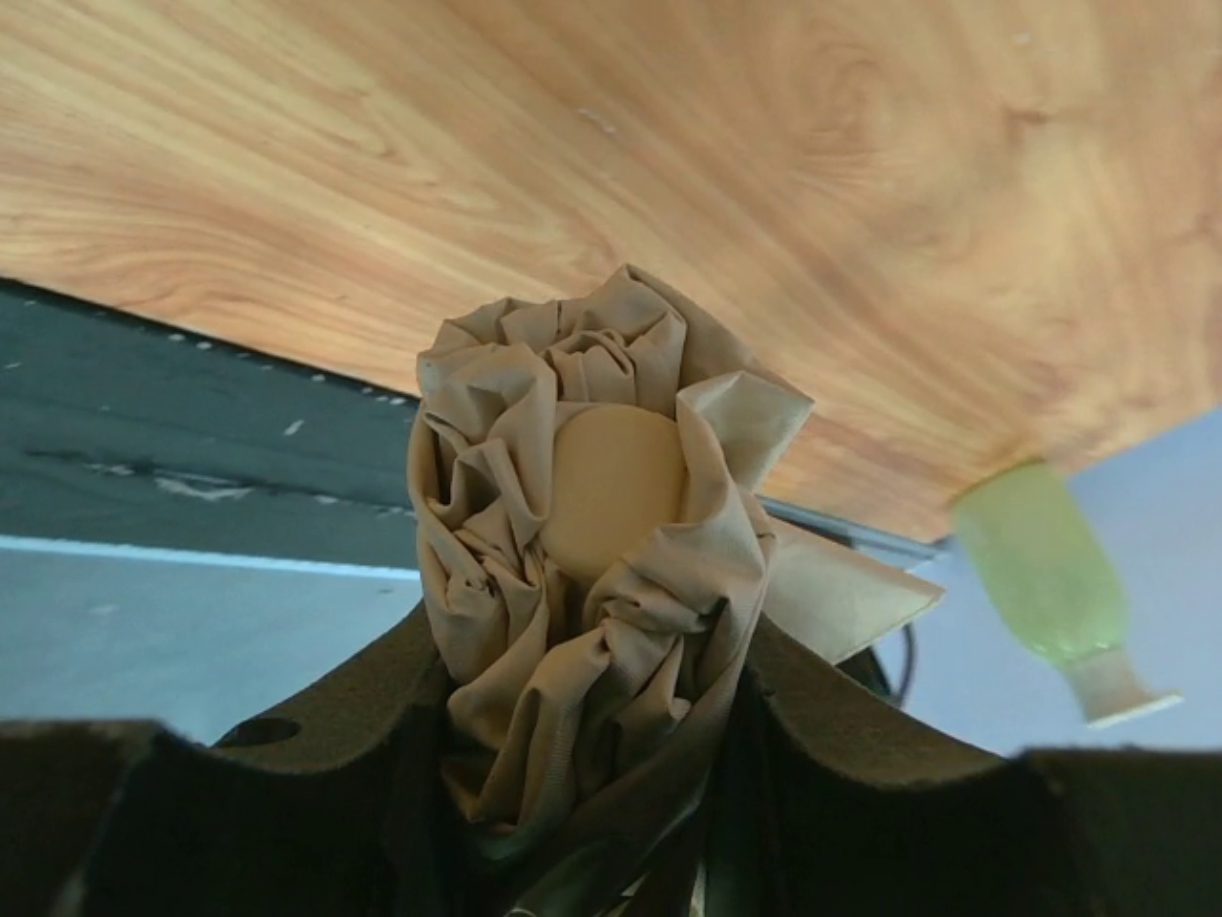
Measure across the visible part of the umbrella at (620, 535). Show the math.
Real size ≈ 5.8 cm
Opposite edges: (441, 657), (810, 408)
Size in the image = √((810 − 441)² + (657 − 408)²) = 445 px
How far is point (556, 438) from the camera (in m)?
0.10
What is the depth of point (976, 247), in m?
0.32
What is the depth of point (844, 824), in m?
0.05
